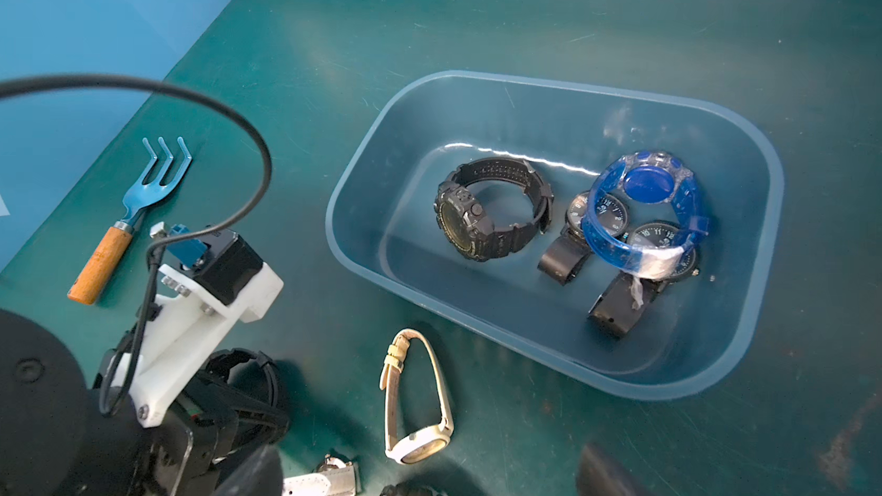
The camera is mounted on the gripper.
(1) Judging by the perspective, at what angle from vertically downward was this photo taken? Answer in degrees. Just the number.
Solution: 32
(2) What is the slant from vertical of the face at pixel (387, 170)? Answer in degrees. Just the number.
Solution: 9
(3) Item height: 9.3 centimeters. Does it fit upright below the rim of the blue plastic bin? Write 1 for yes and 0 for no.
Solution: 0
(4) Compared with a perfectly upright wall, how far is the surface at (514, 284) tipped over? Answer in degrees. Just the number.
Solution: 89
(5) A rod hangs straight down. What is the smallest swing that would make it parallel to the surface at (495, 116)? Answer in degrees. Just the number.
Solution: 9
